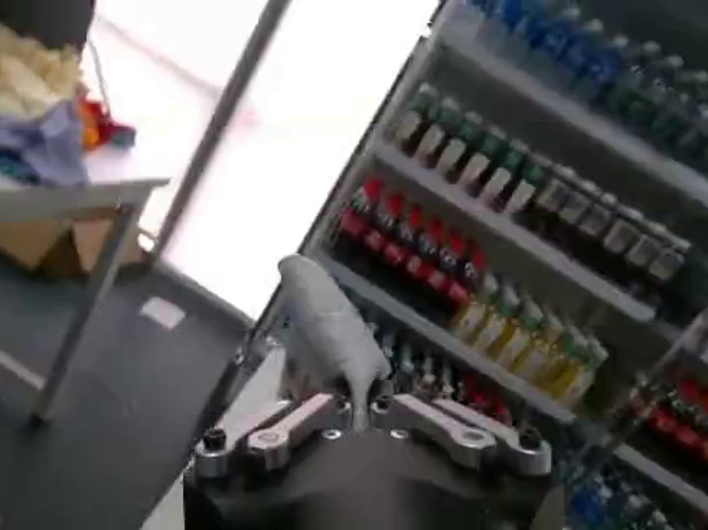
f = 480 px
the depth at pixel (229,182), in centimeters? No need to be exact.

204 cm

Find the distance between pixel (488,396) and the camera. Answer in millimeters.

1481 mm

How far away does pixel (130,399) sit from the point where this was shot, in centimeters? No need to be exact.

148 cm

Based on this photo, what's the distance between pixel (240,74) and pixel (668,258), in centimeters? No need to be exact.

164 cm

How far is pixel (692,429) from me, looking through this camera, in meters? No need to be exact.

1.38 m

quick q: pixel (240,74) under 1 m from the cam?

nope

